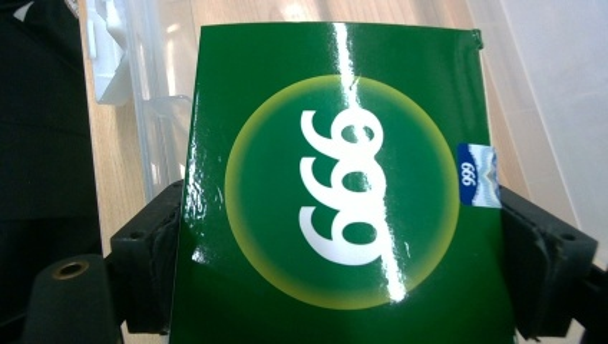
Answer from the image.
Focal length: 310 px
Given 6.2 inches, is pixel (409, 273) nearer the camera than that? Reply YES or NO.
Answer:
YES
What's the camera depth reading for pixel (227, 241) in inches? Just the number.
Answer:
2.8
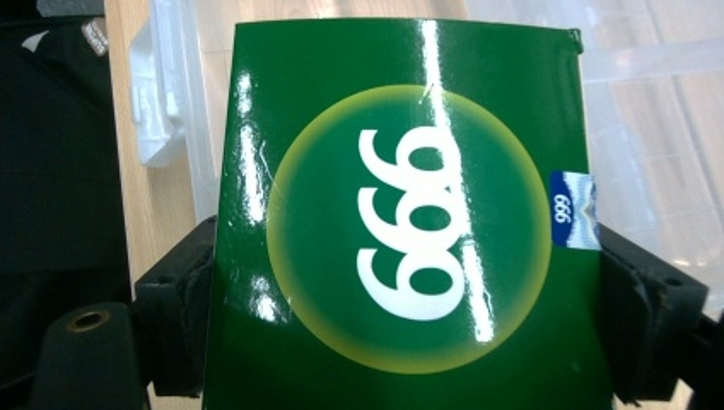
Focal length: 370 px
Given 1 inch, is pixel (441, 67) nearer the camera than that? Reply YES or NO.
Answer:
NO
What's the camera depth reading for pixel (538, 173) in inches? Just the number.
Answer:
2.9
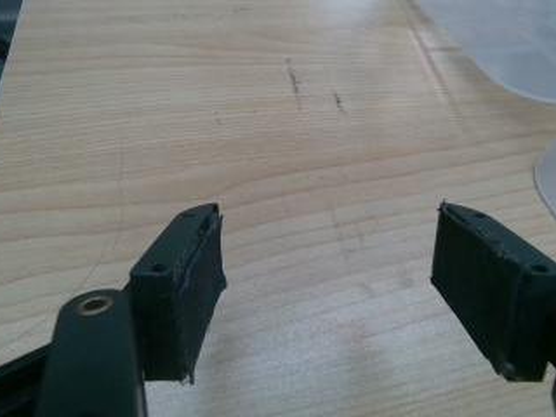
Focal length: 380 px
Given 17 inches, is pixel (131, 138) nearer the camera than that? Reply YES or NO.
Answer:
YES
What's the camera depth reading for pixel (442, 343) in inches? Just the number.
Answer:
5.4
